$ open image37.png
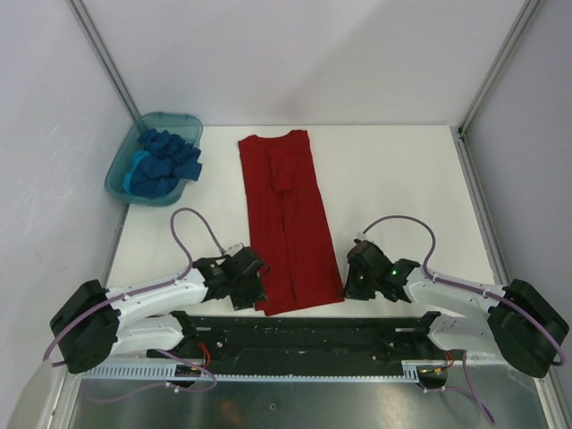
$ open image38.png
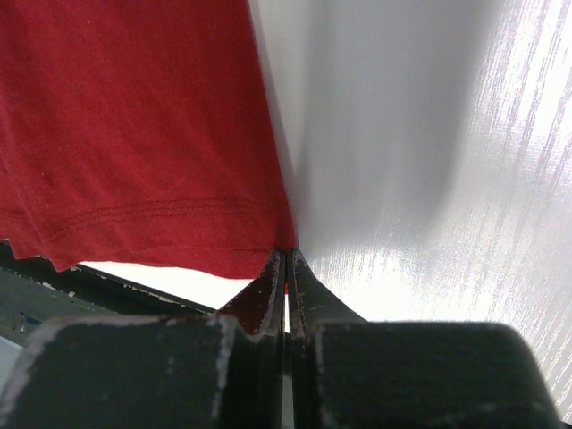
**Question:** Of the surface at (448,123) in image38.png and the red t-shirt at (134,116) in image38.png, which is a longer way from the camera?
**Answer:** The red t-shirt at (134,116) in image38.png

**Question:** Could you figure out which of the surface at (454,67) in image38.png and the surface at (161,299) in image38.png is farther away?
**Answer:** The surface at (161,299) in image38.png

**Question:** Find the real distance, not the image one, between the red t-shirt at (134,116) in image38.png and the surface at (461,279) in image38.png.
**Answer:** 15.0 cm

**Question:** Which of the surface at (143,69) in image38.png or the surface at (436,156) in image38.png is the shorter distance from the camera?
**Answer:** The surface at (436,156) in image38.png

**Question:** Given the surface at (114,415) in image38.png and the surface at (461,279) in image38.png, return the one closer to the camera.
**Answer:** The surface at (114,415) in image38.png

